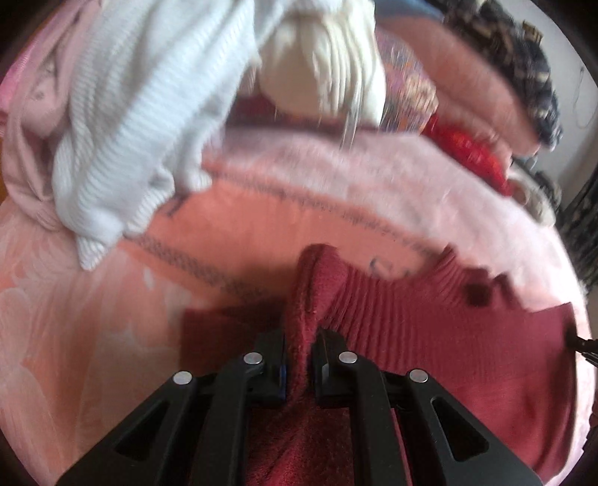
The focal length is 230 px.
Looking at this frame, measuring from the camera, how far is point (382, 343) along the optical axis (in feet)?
0.422

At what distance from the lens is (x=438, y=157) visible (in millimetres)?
375

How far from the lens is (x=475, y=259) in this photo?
8.71 inches

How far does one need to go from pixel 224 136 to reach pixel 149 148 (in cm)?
18.3

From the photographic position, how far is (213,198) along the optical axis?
20.2cm

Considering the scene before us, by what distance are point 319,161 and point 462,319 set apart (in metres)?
0.226

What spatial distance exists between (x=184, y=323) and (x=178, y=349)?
1.8 cm

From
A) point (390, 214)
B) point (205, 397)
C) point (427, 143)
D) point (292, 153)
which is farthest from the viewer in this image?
point (427, 143)

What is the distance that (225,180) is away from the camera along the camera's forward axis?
0.218m

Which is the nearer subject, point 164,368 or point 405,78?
point 164,368

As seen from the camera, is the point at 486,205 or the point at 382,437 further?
the point at 486,205

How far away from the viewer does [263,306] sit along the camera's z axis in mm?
150

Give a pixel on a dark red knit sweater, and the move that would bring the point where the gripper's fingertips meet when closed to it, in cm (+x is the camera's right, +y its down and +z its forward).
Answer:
(429,336), offset (9.5, 2.4, 0.8)

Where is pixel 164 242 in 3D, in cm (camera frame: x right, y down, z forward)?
(-11.1, -1.0, 16.9)

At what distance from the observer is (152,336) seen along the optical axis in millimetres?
125

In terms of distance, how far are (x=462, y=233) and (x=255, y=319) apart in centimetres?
27.2

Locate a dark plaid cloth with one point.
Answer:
(523,56)

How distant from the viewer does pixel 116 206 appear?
12.2 cm

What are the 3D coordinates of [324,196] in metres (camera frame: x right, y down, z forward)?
(0.027, -0.057, 0.222)
